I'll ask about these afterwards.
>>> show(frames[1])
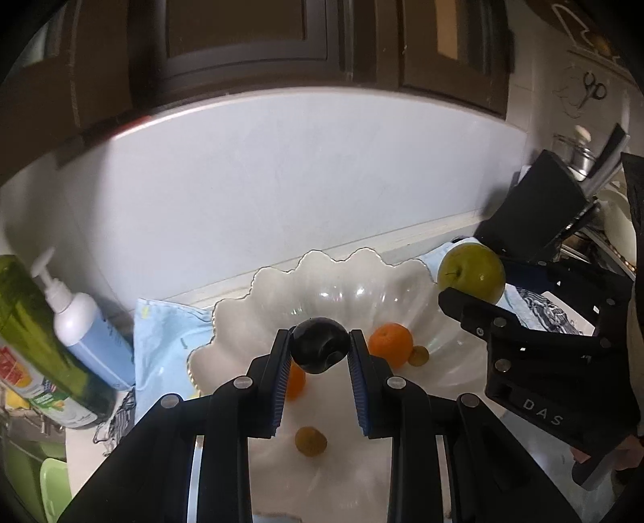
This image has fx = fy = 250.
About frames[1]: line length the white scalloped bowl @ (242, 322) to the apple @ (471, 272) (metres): 0.21
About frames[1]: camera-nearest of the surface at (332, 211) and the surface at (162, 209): surface at (162, 209)
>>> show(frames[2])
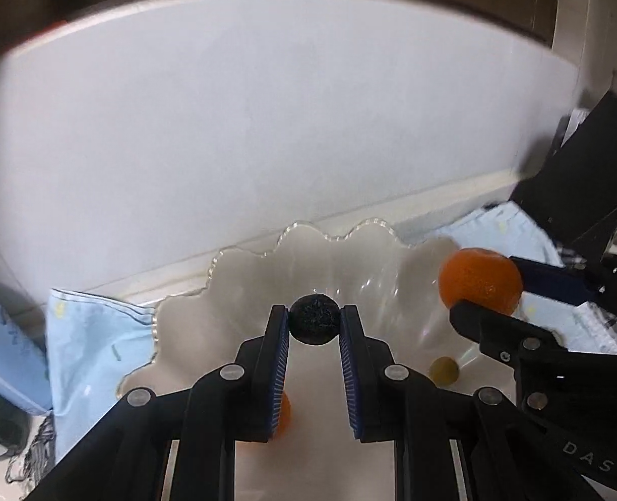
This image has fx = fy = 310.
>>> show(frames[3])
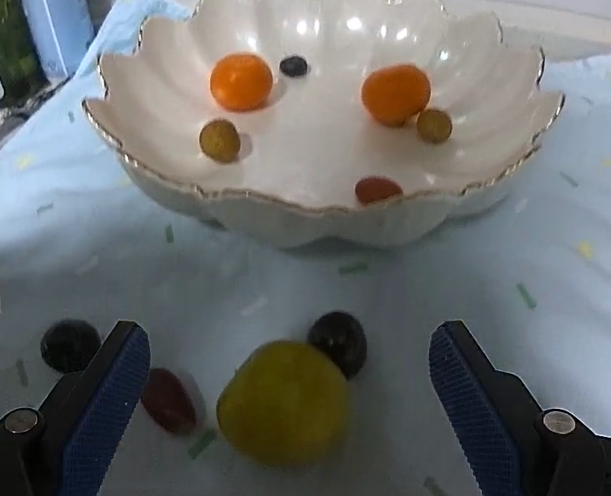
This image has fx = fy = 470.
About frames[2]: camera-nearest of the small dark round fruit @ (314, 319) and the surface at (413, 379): surface at (413, 379)
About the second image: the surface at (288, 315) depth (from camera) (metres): 0.12
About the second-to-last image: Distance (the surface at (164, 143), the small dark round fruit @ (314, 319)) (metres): 0.14
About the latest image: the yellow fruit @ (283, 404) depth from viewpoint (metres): 0.15
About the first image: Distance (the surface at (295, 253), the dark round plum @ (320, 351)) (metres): 0.20
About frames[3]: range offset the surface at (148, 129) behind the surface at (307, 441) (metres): 0.12
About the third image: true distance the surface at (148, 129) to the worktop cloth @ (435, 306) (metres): 0.20
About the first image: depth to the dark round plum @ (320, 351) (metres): 0.11
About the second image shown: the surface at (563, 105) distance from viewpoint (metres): 0.35
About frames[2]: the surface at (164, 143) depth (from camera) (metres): 0.17
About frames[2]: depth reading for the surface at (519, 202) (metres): 0.37
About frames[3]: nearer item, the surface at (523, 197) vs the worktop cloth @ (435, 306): worktop cloth @ (435, 306)
